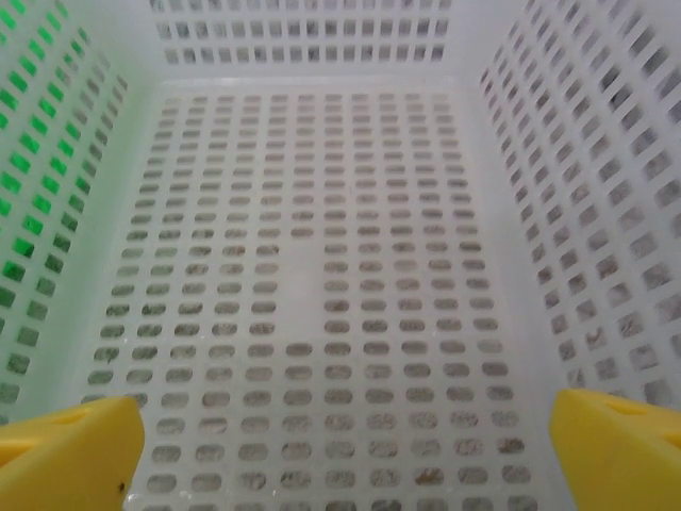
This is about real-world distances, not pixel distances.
How far is it from the point at (544,110) over to the point at (399,491)?
18.8 cm.
How far away does the point at (645,472) sit from the point where this was shot?
6.7 cm.
Camera-to-point at (139,384) range?
18.1 cm.
The point at (154,99) — depth?
26.6 cm.
Looking at this photo, is the point at (399,491) or the point at (544,110) farther from where the picture was taken?
The point at (544,110).
Give me the range from the camera to the point at (268,111).
27.1 cm.
How far is the point at (566,28) from where the picture was taken?
19.5 cm.
